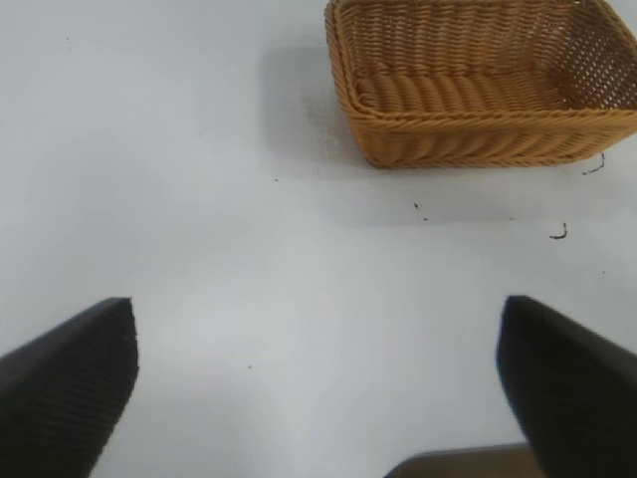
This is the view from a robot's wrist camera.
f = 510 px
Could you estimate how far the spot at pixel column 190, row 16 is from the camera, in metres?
Around 0.541 m.
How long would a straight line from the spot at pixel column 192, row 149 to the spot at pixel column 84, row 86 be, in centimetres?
13.0 cm
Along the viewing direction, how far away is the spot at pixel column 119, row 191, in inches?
The spot at pixel column 119, row 191 sits about 15.8 in away.
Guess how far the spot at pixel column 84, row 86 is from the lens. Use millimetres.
It's about 470 mm away.
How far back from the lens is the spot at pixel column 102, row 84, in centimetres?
About 47.3 cm.
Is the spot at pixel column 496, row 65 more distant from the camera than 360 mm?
yep
